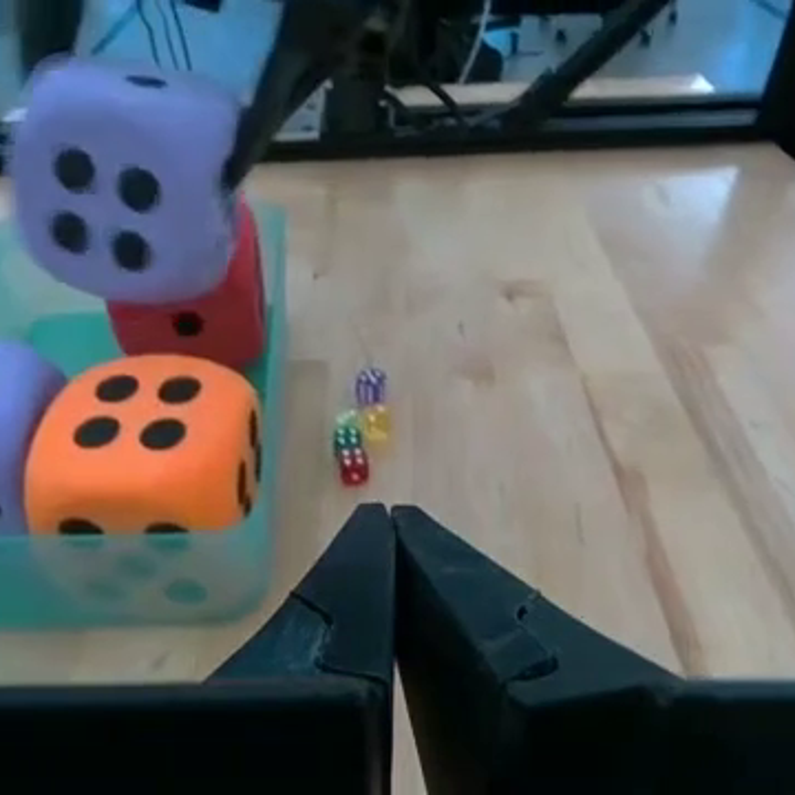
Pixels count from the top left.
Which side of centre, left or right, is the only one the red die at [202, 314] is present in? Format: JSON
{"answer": "left"}
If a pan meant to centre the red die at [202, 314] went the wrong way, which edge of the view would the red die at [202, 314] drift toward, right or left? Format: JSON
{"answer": "left"}
